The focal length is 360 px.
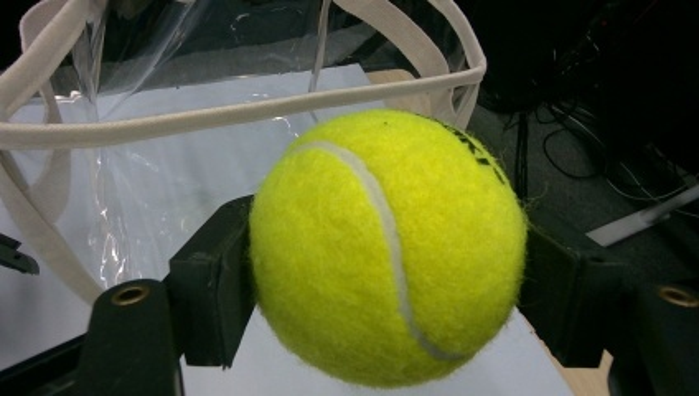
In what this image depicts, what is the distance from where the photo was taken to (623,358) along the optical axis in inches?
2.53

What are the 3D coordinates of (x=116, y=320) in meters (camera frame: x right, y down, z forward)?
(-0.038, 0.020, 0.058)

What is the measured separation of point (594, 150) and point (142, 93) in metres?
1.757

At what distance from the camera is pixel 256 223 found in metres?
0.079

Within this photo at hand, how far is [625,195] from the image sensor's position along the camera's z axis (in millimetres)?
1444

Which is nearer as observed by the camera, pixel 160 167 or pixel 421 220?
pixel 421 220

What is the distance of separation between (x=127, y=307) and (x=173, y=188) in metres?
0.322

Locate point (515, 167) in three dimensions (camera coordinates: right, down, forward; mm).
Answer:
(658, -118, 1415)

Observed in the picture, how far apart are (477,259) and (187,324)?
0.056 metres

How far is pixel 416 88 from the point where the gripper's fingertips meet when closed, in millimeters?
100

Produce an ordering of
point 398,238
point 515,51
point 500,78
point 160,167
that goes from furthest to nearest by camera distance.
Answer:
point 500,78, point 515,51, point 160,167, point 398,238

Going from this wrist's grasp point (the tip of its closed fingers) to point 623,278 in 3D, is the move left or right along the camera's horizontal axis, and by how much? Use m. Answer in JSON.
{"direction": "right", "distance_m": 0.043}

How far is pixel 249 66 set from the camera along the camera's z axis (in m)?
0.453

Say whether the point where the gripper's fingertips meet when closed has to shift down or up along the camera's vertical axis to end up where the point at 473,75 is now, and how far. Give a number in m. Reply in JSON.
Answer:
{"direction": "up", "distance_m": 0.075}

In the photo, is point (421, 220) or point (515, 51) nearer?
point (421, 220)

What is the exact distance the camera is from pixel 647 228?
1.379m

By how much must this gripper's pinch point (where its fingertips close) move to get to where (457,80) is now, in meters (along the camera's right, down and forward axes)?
(0.051, -0.071, 0.083)

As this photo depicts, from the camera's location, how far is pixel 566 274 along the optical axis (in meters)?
0.072

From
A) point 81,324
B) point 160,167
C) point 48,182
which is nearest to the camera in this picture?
point 48,182

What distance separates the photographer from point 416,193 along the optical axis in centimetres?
6.5

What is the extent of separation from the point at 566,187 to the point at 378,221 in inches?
63.05

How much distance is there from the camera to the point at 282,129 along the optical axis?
420mm

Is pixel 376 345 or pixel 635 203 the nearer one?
pixel 376 345

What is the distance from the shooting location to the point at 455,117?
233 millimetres

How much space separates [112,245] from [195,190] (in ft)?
0.279

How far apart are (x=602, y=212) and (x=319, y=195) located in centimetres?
165.2

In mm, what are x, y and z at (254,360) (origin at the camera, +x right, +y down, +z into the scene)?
(-76, 132, 288)
